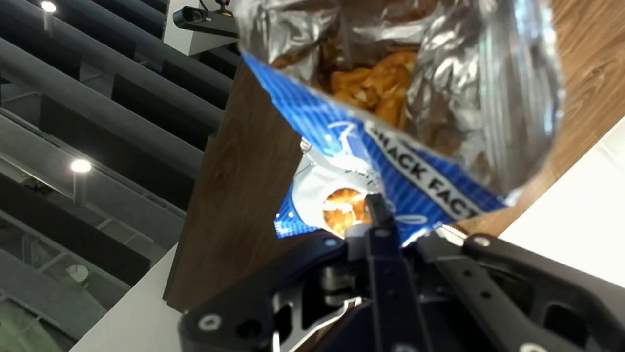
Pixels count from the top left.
[request] From the camera, how far is the packet located at column 429, row 181 in meters? Answer in JSON.
[reply] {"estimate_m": 0.12}
